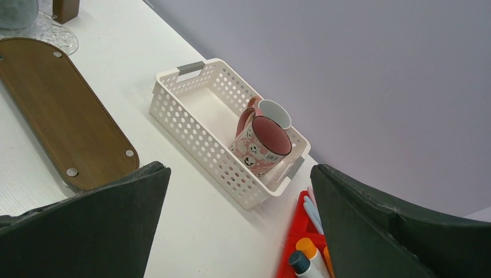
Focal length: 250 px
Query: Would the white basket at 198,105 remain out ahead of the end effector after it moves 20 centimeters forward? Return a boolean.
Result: true
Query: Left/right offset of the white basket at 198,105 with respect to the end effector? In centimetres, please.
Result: 9.9 left
